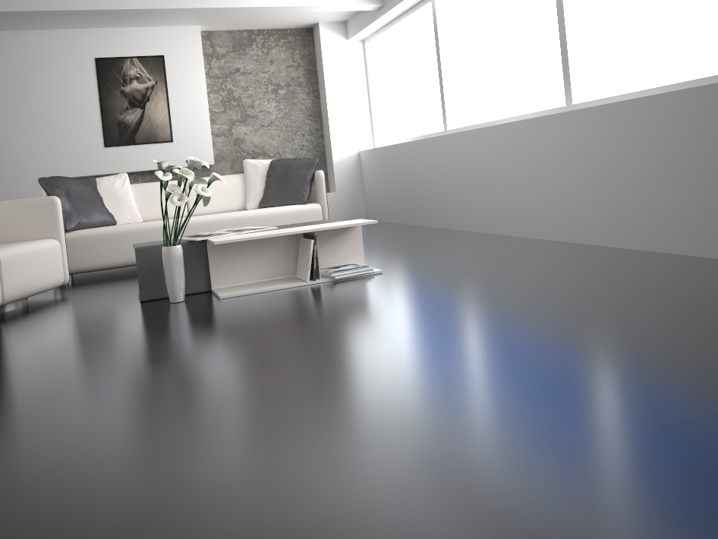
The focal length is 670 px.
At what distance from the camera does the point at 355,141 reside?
325 inches

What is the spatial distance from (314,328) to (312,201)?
3.35 meters

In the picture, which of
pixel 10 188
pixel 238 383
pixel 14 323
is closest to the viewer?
pixel 238 383

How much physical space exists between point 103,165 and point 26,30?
5.43ft

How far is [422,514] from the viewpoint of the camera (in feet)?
4.10

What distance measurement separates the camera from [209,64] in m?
7.85

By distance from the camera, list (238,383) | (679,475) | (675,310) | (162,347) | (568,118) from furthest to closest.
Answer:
(568,118) > (162,347) > (675,310) > (238,383) > (679,475)

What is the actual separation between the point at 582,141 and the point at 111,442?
3417 mm

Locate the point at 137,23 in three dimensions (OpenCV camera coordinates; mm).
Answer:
(-2465, -2718, 7144)

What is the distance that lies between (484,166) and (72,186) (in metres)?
3.32

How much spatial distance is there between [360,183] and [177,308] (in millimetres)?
5063

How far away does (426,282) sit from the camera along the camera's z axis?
354 cm

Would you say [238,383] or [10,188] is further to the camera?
[10,188]

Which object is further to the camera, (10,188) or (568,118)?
(10,188)

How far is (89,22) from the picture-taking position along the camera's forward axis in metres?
6.88

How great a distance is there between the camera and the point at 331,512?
4.24 ft

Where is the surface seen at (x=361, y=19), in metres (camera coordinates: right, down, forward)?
(0.03, -2.91, 7.53)

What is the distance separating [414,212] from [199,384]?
4.96 m

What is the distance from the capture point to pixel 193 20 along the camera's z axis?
7.25 m

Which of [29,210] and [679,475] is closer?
[679,475]

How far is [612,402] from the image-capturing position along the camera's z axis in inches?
65.7

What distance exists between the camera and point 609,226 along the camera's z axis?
13.4ft

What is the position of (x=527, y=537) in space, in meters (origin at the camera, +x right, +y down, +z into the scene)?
(0.27, 0.43, 1.15)
